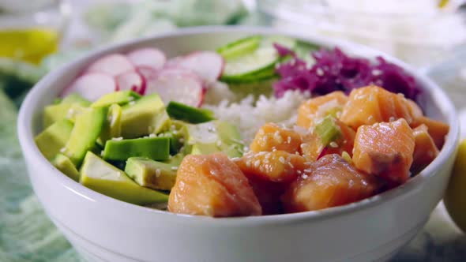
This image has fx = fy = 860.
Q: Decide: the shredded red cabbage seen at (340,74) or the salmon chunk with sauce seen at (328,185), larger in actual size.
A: The shredded red cabbage, by longest dimension.
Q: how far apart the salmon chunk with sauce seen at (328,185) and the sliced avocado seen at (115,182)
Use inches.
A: About 2.8 inches apart.
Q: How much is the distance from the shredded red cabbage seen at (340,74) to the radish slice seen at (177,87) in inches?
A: About 2.7 inches apart.
